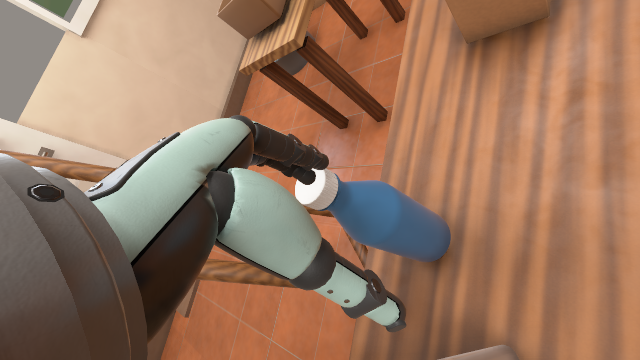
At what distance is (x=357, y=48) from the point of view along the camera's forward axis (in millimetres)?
1679

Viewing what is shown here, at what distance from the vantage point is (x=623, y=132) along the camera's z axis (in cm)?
27.0

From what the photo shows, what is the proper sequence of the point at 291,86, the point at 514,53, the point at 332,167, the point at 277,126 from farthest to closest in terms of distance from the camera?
the point at 277,126 → the point at 332,167 → the point at 291,86 → the point at 514,53

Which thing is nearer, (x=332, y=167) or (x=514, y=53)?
(x=514, y=53)

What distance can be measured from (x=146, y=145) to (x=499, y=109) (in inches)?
90.73

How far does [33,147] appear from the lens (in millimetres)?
1649

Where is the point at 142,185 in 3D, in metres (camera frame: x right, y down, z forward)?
(-0.039, 0.001, 0.062)

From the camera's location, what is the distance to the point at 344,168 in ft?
4.668

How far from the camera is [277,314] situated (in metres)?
1.405

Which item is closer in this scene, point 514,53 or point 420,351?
point 420,351

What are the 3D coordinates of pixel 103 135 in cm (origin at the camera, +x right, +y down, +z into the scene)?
(-147.2, -30.3, 190.0)

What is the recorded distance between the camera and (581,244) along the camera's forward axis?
264 millimetres

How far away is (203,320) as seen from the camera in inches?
72.48

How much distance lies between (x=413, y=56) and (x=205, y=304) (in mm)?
1990

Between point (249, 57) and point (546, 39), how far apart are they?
0.995m

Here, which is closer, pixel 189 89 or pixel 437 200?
pixel 437 200

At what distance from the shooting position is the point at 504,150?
13.26 inches

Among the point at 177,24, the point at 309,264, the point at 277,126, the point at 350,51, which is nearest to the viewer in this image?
the point at 309,264

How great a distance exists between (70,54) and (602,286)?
8.422 feet

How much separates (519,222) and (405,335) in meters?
0.187

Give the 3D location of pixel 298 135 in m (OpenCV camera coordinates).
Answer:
(-0.138, -0.286, 1.799)

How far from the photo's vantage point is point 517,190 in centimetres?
31.4

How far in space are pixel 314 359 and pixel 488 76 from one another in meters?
1.223
